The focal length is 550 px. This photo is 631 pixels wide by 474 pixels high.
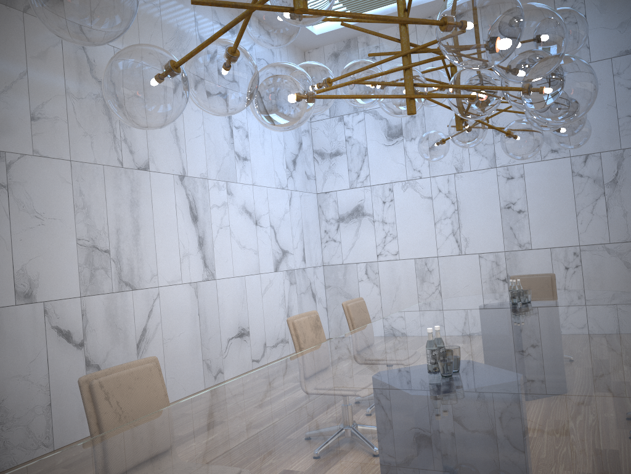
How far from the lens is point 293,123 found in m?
2.24

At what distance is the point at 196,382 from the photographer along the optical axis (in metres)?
6.25

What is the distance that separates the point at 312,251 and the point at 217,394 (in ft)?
21.6

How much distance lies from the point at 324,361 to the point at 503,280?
224 inches

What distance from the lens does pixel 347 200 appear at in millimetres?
9198

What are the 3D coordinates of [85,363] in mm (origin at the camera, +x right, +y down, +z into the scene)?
(-2080, 1142, 4953)

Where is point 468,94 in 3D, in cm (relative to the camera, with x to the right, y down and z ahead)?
(76, -71, 273)

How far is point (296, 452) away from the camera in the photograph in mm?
1701

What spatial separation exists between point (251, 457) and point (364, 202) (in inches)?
297

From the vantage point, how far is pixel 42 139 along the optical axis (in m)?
4.77

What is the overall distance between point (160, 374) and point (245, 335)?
174 inches

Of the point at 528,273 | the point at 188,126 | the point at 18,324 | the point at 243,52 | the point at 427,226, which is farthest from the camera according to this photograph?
the point at 427,226

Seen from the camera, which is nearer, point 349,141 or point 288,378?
point 288,378

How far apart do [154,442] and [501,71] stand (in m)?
1.83

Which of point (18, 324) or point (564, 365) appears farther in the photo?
point (18, 324)

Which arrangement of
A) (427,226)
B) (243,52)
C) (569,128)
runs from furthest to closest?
(427,226)
(569,128)
(243,52)

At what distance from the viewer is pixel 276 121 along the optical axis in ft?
7.29

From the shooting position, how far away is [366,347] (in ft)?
11.3

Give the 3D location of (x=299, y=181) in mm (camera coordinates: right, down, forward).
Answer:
(-267, -911, 8927)

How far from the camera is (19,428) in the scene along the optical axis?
4.34 metres

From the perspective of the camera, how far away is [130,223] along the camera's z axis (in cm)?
559

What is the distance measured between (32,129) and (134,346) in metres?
2.25
